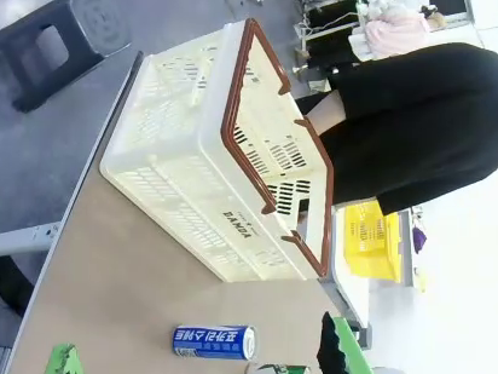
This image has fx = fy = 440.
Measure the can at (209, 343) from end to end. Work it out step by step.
Physical span ≈ 13.0 cm
Opposite edges: (173, 343), (255, 343)
Apparent span = 255 - 173 = 82 px
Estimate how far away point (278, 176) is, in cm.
89.3
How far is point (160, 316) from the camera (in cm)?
67.5
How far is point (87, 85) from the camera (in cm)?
168.4
